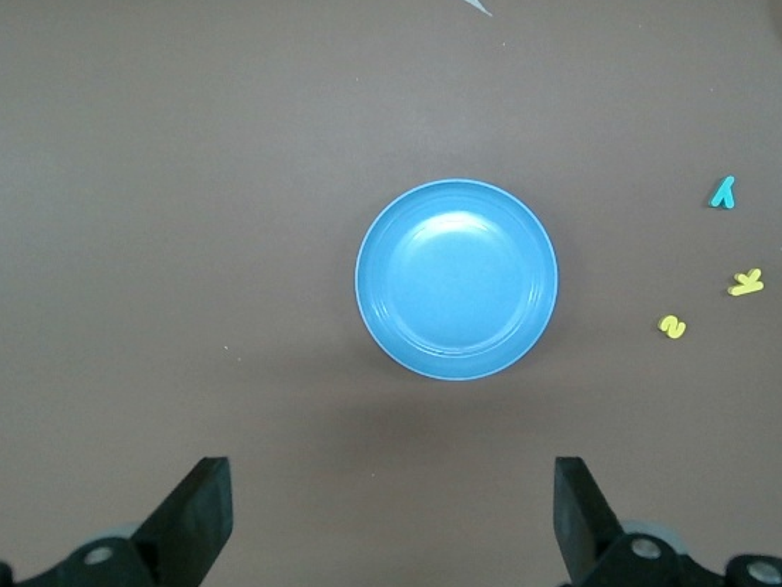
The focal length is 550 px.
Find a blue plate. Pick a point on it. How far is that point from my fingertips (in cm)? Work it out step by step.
Where the fingertips would meet: pixel (394, 469), depth ≈ 16.4 cm
Blue plate: pixel (457, 276), depth ≈ 55.2 cm
Ahead = object depth − fingertip depth = 55.2 − 16.4 = 38.8 cm
Right of the fingertips ≈ 3.9 cm
Down from the fingertips ≈ -4.8 cm
Total distance = √(ahead² + right² + down²) = √(38.8² + 3.9² + (-4.8)²) = 39.3 cm
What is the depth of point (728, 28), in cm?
54.5
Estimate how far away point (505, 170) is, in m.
0.552
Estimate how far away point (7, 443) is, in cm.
56.5
